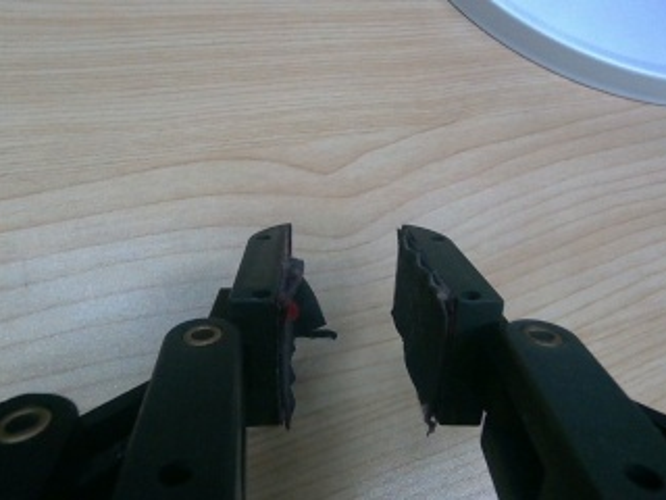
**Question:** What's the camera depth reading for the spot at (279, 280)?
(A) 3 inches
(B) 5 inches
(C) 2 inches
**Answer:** A

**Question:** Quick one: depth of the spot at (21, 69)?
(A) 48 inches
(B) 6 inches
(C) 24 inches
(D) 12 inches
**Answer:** B

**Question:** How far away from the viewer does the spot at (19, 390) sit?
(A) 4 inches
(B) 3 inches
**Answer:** A

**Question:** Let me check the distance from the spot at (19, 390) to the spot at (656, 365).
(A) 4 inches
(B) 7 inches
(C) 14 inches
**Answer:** B

